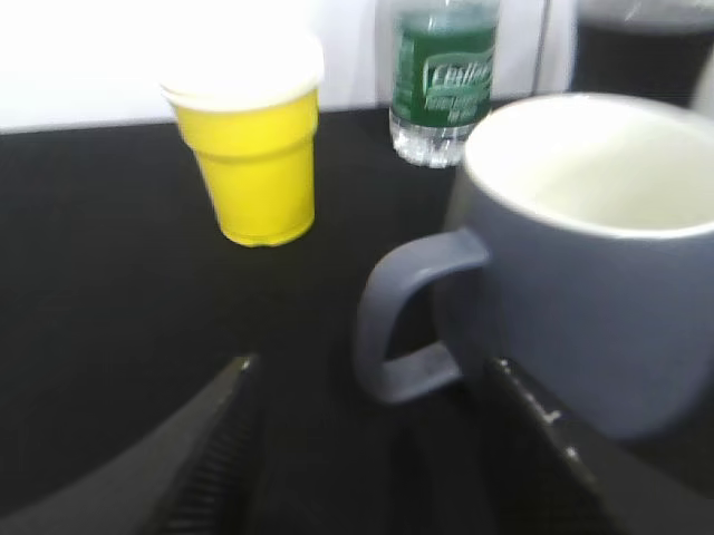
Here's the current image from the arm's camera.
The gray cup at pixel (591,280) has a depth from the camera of 129 millimetres.
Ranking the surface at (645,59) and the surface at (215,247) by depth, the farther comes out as the surface at (215,247).
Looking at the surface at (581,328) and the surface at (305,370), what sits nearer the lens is the surface at (581,328).
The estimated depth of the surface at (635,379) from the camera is 143 millimetres.
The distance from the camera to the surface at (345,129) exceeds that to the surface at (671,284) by 224 millimetres.
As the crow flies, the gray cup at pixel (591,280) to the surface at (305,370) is 106 millimetres.
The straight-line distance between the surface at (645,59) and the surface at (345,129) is 185 millimetres.
